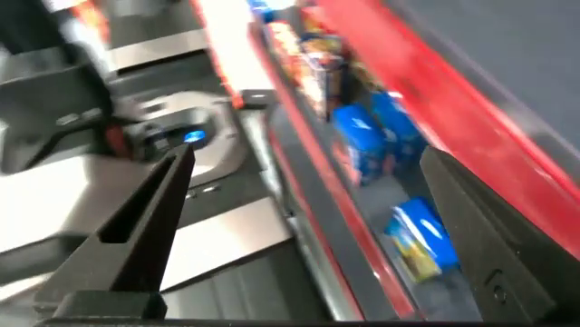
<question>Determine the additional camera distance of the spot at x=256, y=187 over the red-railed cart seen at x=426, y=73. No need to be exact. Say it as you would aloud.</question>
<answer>Twelve centimetres.</answer>
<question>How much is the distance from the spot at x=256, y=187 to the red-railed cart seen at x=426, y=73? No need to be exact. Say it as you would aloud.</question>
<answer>Nineteen centimetres.</answer>
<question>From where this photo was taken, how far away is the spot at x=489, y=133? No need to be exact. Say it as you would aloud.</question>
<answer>Sixteen centimetres.</answer>
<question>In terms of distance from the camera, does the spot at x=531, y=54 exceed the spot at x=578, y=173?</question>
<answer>Yes.</answer>
